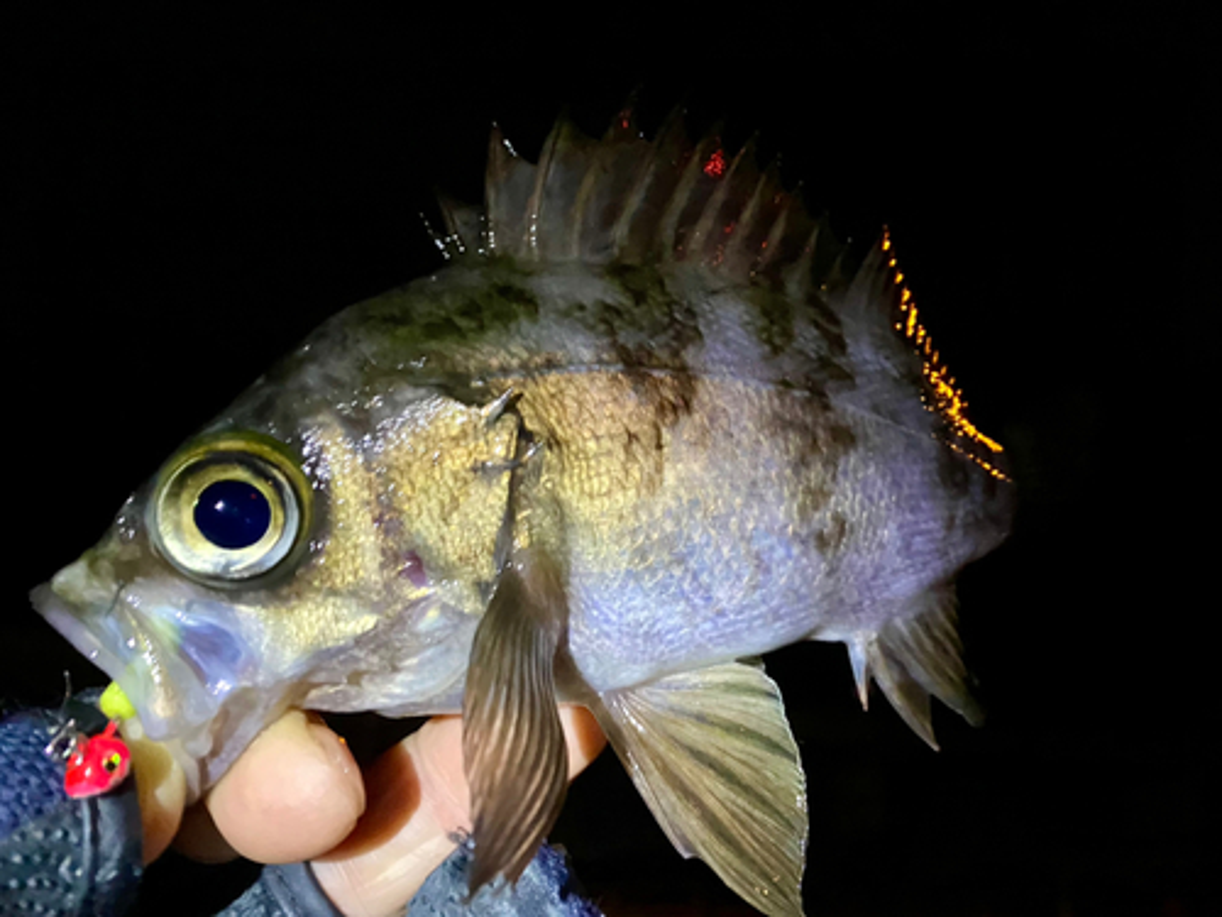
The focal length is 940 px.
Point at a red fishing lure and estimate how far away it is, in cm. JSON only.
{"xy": [96, 764], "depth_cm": 12.0}
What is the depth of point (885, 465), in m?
0.166
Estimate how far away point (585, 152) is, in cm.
15.4
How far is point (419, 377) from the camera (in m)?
0.132
